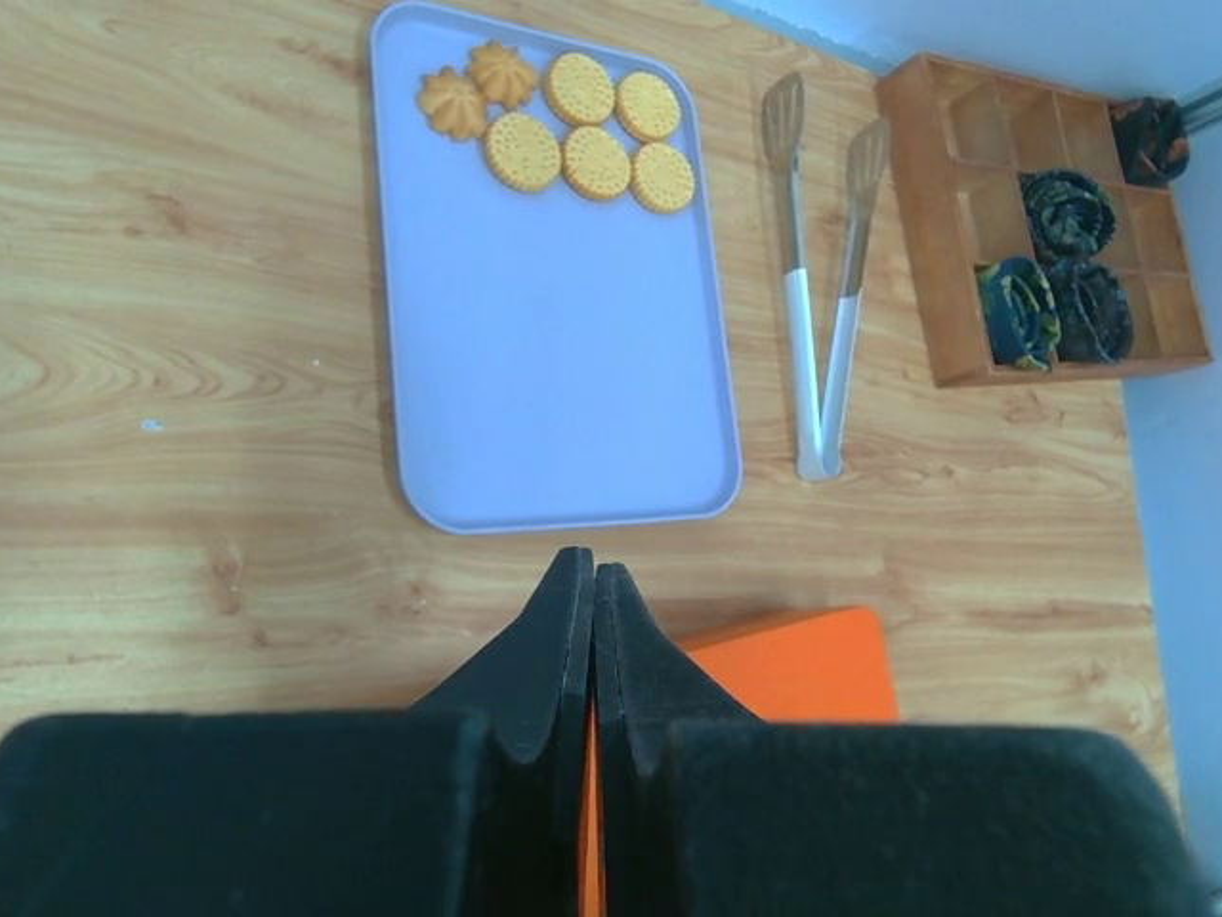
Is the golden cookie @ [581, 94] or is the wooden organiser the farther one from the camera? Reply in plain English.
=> The wooden organiser is the farther one.
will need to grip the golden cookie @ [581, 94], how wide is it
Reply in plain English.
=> roughly 1.8 in
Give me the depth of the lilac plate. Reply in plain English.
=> Around 19.1 in.
